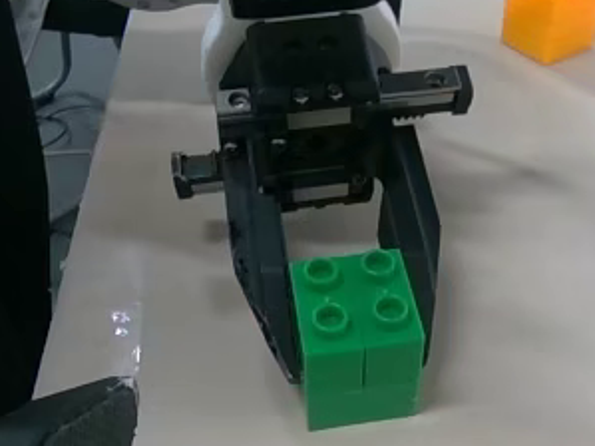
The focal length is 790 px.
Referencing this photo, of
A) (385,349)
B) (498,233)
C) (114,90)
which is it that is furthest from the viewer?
(114,90)

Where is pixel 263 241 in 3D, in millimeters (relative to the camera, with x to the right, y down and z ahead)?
(-9, 6, 222)

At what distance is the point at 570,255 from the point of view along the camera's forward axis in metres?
0.257

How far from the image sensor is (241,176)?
236mm

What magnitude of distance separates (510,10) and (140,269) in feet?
0.652

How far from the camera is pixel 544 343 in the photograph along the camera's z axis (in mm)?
230

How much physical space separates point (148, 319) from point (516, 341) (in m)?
0.115

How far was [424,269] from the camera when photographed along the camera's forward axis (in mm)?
219

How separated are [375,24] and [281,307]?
95 mm

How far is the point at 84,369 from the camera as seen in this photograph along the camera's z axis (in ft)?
0.775

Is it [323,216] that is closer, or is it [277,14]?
[277,14]

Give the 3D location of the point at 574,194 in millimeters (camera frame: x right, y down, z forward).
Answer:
(99, -10, 281)

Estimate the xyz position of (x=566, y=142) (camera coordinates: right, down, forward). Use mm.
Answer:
(104, -31, 306)

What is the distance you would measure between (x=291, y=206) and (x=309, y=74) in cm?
4.2

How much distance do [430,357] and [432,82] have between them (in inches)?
3.30

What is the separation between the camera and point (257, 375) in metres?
0.230

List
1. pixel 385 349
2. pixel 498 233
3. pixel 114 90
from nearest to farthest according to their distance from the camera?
pixel 385 349 → pixel 498 233 → pixel 114 90

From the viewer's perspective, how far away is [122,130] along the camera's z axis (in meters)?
0.334

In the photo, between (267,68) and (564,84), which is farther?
(564,84)

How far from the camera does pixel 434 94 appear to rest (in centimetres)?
24.2

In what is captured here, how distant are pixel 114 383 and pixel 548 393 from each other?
15.5cm

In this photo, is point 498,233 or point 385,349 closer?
point 385,349

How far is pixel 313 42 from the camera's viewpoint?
23.5cm
